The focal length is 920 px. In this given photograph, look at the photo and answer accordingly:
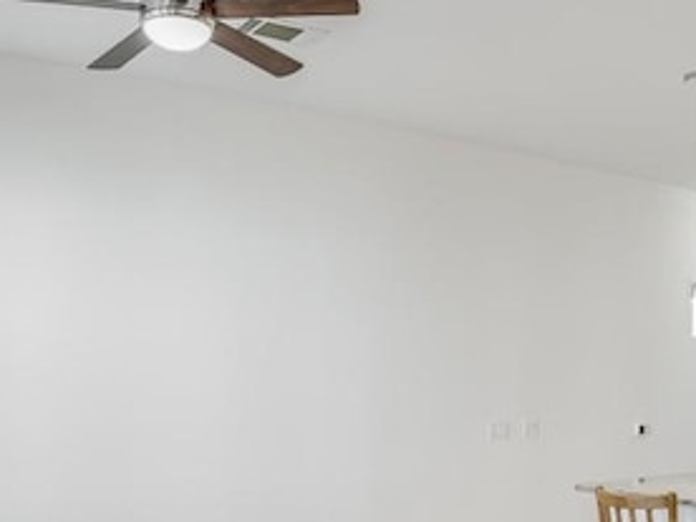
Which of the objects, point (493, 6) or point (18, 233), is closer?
point (493, 6)

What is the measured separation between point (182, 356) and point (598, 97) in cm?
273

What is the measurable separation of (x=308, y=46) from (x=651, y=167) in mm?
3239

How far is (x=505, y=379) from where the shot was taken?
6198 mm

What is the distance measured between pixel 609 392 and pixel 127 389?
3587mm

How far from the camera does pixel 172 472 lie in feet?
16.3

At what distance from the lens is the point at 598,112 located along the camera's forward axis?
18.0 ft

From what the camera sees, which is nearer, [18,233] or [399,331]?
[18,233]

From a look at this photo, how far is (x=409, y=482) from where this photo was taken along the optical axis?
5.72 meters

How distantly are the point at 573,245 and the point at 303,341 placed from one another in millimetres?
2324

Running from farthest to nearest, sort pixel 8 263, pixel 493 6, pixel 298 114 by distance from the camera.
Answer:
pixel 298 114
pixel 8 263
pixel 493 6

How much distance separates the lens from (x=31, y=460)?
183 inches

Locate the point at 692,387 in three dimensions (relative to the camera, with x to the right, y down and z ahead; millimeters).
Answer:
(2798, 1015, 7156)

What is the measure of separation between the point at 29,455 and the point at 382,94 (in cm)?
269

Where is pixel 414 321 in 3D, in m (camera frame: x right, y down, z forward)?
(0.44, 0.40, 5.89)

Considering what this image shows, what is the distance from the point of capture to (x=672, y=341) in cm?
708

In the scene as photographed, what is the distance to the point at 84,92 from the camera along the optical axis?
5.02 m

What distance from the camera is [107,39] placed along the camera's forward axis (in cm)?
462

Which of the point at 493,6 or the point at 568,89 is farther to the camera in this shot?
the point at 568,89

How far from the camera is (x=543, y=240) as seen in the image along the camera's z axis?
21.4ft

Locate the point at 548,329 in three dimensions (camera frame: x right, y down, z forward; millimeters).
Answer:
(1437, 487, 6443)

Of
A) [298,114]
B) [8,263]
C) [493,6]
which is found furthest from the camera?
[298,114]

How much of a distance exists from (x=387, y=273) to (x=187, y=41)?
2759mm
